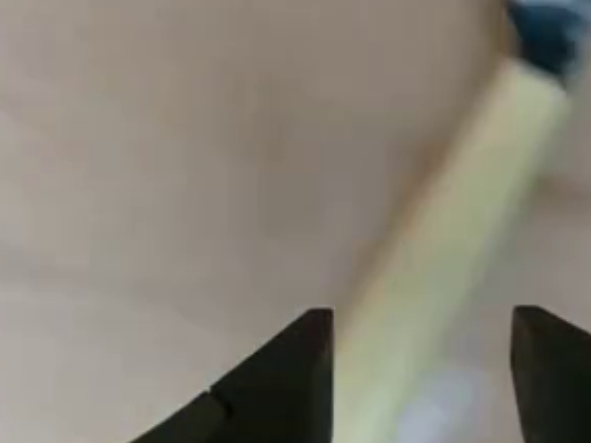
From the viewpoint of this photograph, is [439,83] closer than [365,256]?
Yes

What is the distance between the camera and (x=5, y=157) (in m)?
0.127

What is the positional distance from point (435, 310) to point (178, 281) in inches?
2.23

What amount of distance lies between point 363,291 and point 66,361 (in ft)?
0.232

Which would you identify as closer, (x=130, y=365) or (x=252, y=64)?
(x=252, y=64)

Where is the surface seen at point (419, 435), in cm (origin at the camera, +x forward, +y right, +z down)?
(17.5, 3.4, 5.7)

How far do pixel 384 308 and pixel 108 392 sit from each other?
71 millimetres

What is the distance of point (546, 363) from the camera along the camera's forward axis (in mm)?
85

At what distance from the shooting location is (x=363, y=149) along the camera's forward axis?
0.128 meters

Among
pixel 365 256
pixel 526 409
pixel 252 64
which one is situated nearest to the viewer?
pixel 526 409

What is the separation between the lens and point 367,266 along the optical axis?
0.476 feet

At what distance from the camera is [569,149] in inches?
5.03

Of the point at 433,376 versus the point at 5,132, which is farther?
the point at 433,376

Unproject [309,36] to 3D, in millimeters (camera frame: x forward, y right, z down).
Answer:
(115, 3, -32)

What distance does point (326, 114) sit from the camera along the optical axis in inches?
4.87

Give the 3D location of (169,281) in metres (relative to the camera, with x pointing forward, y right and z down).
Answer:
(0.145, -0.026, 0.013)

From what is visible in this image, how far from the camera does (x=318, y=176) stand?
0.131 meters

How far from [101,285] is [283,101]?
0.058 m

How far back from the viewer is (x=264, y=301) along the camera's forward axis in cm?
15.0

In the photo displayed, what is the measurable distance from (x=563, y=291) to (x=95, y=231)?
0.343ft

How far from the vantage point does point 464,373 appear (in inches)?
6.42

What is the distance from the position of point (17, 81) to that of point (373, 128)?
0.209 feet

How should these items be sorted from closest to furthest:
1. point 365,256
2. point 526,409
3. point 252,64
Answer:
1. point 526,409
2. point 252,64
3. point 365,256
